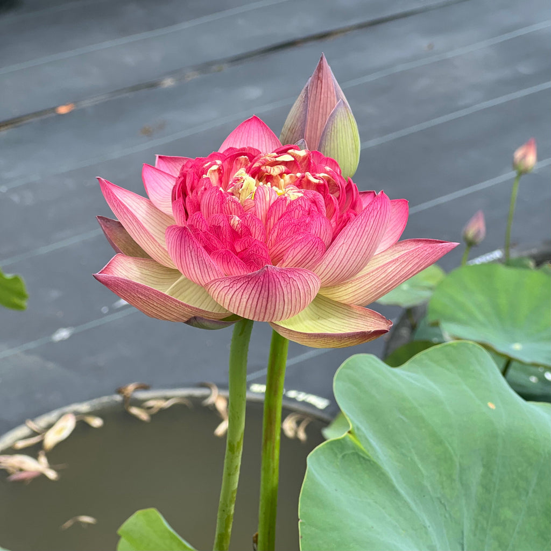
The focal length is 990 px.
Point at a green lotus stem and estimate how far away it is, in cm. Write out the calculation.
Position in the image: (511, 216)
Opposite edges: (506, 262), (518, 172)
Span in the image = sqrt((518 - 506)^2 + (262 - 172)^2) = 91 px
True span ≈ 10.0 cm
Distance from the camera = focal length * true span / span in the image = 990 * 10.0 / 91 = 108.8 cm
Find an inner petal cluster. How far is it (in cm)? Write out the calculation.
Position in the image: (265, 206)
Opposite edges: (174, 206), (360, 206)
Span in the image = 360 - 174 = 186 px
True span ≈ 8.9 cm
Distance from the camera = focal length * true span / span in the image = 990 * 8.9 / 186 = 47.4 cm
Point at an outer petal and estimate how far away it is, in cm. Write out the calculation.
Position in the image: (388, 270)
Opposite edges: (333, 298), (458, 244)
Span in the image = sqrt((458 - 333)^2 + (298 - 244)^2) = 136 px
True span ≈ 6.7 cm
Distance from the camera = focal length * true span / span in the image = 990 * 6.7 / 136 = 48.8 cm
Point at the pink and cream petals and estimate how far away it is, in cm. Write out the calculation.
Position in the image: (260, 241)
Opposite edges: (100, 225), (453, 247)
Span in the image = sqrt((453 - 100)^2 + (247 - 225)^2) = 354 px
True span ≈ 16.9 cm
Distance from the camera = focal length * true span / span in the image = 990 * 16.9 / 354 = 47.3 cm
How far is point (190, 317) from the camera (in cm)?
46.5
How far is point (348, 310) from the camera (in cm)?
49.4
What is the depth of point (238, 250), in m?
0.470
